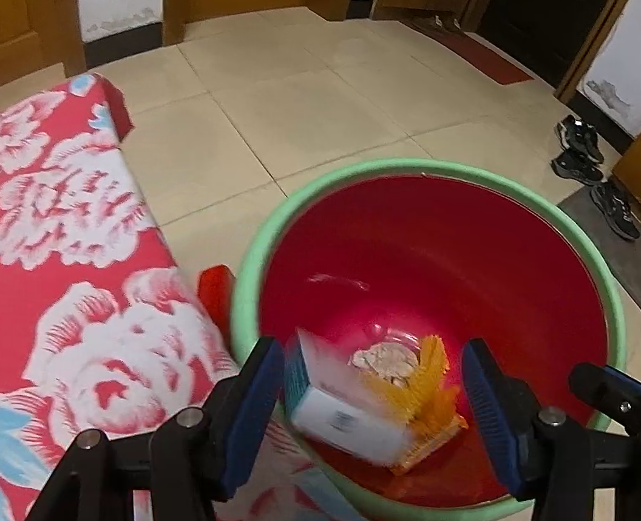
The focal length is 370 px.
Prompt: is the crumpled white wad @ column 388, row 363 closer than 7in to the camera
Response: Nope

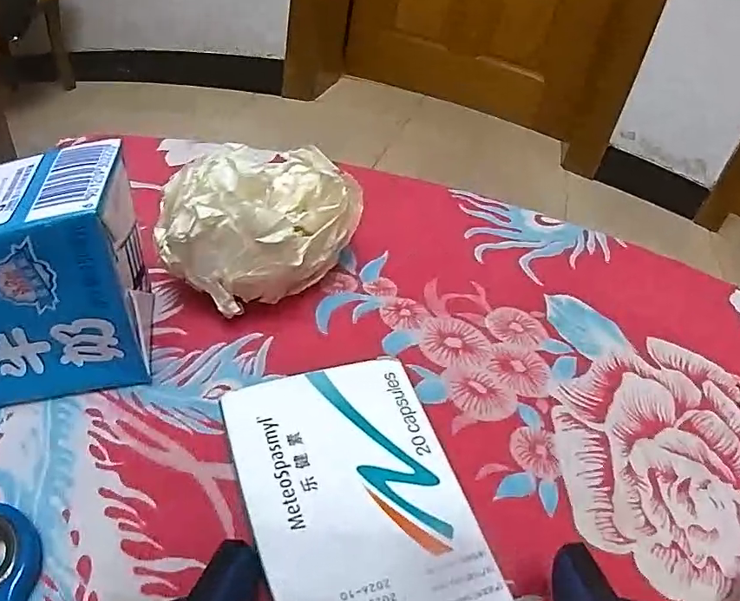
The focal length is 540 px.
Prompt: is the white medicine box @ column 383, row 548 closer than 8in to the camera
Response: Yep

